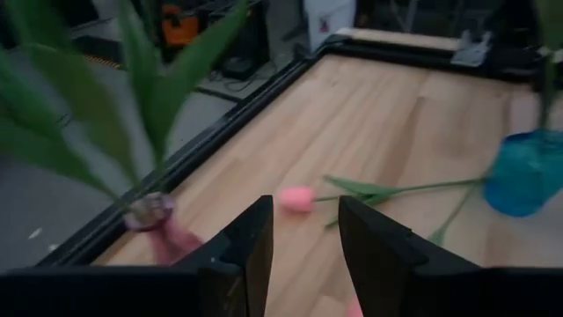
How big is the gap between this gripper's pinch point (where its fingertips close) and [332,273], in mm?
223

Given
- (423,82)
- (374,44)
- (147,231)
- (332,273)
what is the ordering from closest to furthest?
1. (147,231)
2. (332,273)
3. (423,82)
4. (374,44)

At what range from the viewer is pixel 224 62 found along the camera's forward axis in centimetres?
245.1

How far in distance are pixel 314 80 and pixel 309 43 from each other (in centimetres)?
236.8

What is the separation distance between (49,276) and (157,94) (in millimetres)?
131

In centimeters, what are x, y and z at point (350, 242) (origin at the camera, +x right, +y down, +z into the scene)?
(2.2, 2.7, 9.3)

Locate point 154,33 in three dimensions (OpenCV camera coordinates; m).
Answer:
(-1.216, -1.205, 2.665)

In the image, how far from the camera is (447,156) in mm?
415

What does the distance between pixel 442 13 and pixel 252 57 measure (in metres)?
1.901

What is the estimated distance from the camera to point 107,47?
10.698ft

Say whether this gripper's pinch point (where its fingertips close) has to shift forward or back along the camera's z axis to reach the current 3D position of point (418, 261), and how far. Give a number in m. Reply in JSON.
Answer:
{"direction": "back", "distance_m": 0.050}

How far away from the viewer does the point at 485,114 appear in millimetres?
480

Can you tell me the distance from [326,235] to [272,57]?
2525 millimetres

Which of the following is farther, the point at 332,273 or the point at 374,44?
the point at 374,44

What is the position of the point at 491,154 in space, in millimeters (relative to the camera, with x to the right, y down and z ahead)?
(302, -9, 410)

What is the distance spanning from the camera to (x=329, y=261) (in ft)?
1.031

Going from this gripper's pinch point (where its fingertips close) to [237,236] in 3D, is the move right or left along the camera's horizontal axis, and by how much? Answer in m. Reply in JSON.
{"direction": "left", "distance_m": 0.022}

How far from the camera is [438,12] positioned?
8.946 feet

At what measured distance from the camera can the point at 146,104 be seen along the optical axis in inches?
5.96

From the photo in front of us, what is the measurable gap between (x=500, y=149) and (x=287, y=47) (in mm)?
2668

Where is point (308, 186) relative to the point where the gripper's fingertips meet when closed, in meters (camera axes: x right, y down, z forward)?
(0.025, 0.016, 0.289)

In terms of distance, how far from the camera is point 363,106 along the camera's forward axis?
0.530 meters

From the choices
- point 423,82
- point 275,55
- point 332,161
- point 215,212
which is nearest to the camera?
point 215,212

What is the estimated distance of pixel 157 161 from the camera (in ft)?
0.575

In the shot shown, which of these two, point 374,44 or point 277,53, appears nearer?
point 374,44

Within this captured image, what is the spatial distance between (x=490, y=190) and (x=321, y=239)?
0.703 feet

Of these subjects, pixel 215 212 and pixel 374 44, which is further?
pixel 374 44
